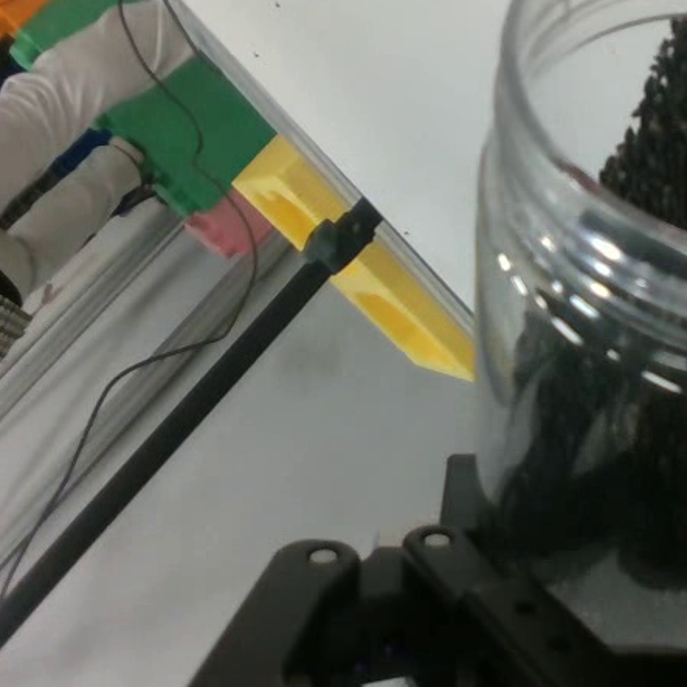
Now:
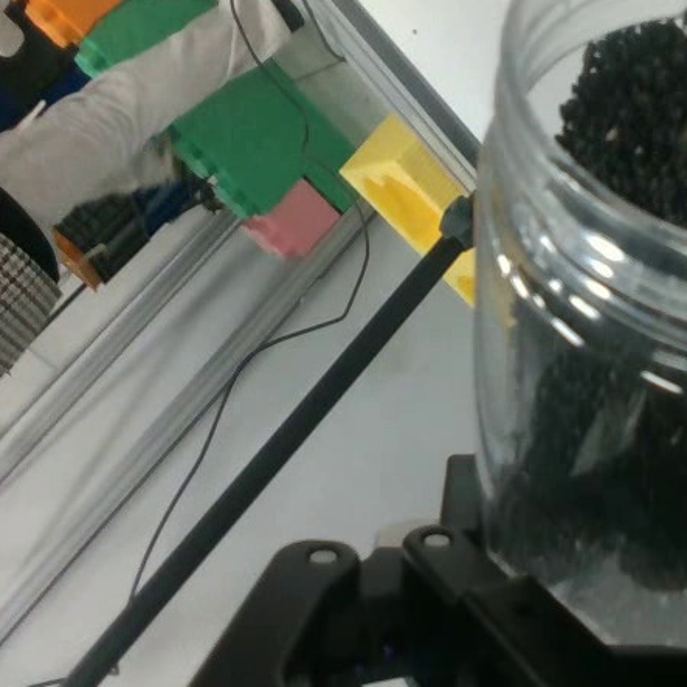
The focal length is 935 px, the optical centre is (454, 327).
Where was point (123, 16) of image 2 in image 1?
[58, 9]
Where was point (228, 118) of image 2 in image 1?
[167, 114]
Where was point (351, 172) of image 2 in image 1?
[242, 185]
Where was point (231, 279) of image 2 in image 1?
[177, 276]
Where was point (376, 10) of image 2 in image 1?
[219, 31]
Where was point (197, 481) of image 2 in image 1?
hidden
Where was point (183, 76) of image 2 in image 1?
[117, 72]
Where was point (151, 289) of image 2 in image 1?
[97, 284]
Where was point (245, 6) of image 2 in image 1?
hidden
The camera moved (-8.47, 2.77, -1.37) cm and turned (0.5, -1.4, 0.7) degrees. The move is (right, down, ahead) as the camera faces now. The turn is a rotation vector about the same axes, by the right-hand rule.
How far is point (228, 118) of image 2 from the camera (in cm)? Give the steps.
Match in image 1: (167, 114)
Lens distortion: small
With the camera's turn undone = (167, 114) rotated by (-0.5, 1.4, -0.7) degrees = (190, 127)
Shift in x = 190 - 228 = -38 px
Pixels from centre = 190 - 454 = -264 px
Depth = (focal length × move right - pixels from centre × move ahead) / shift = (935 × (-8.47) - (-264) × (-1.37)) / (-38) = (-7919.45 - 361.68) / (-38) = -8281.13 / (-38) = 217.9 cm
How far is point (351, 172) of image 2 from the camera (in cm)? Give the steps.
Match in image 1: (242, 185)
Lens distortion: small
With the camera's turn undone = (242, 185) rotated by (-0.5, 1.4, -0.7) degrees = (264, 197)
Shift in x = 264 - 351 = -87 px
Pixels from centre = 264 - 454 = -190 px
Depth = (focal length × move right - pixels from centre × move ahead) / shift = (935 × (-8.47) - (-190) × (-1.37)) / (-87) = (-7919.45 - 260.3) / (-87) = -8179.75 / (-87) = 94.0 cm
